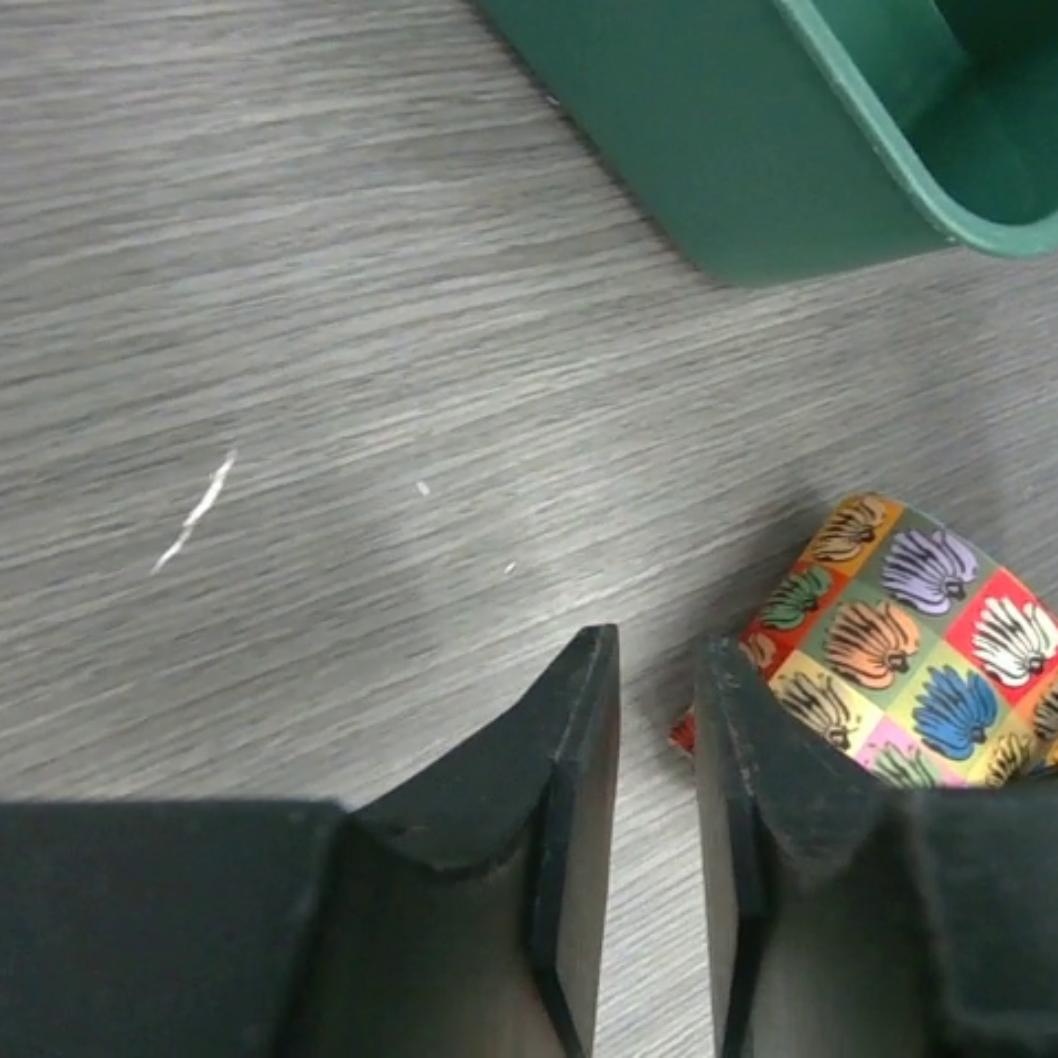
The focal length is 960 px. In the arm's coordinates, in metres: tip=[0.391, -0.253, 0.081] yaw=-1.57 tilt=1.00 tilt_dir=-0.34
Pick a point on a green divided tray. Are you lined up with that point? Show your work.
Green divided tray: at (834, 133)
Going straight down, the gripper lands at: (514, 626)
Error right in the picture ≈ 0.025 m
Error up in the picture ≈ 0.081 m
Picture right, in the arm's axes = (cos(yaw), sin(yaw)) = (cos(-1.57), sin(-1.57)) = (0.001, -1.000)
Picture up, in the arm's axes = (-sin(yaw), cos(yaw)) = (1.000, 0.001)
Move = error right * picture right + error up * picture up = 0.025 * (0.001, -1.000) + 0.081 * (1.000, 0.001) = (0.081, -0.025) m
Goal = tip + move = (0.391, -0.253) + (0.081, -0.025) = (0.472, -0.278) m
Length of the move = sqrt(0.081^2 + (-0.025)^2) = 0.085 m
Lined up (within 0.02 m)? 0.085 >= 0.02, so no
